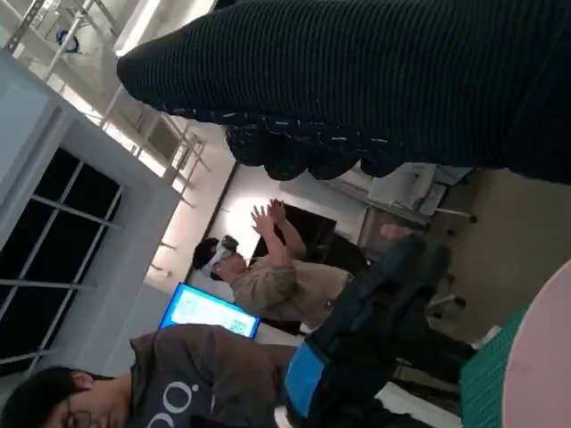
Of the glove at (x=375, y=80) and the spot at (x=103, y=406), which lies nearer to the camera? The glove at (x=375, y=80).
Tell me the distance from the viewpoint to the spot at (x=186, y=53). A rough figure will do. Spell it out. Ten centimetres.
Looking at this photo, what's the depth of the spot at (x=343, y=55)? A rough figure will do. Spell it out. Nine centimetres.
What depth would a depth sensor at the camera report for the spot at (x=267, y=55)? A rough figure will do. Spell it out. Ten centimetres.
